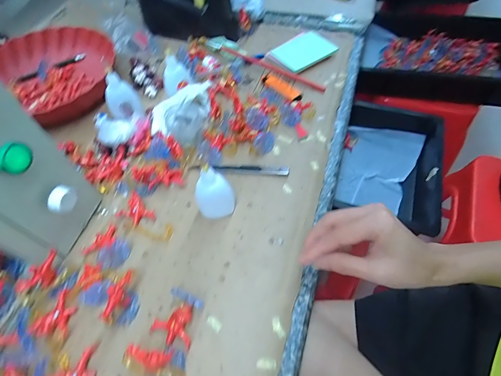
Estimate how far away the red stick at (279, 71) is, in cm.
52.7
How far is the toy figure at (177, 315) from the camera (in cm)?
30.8
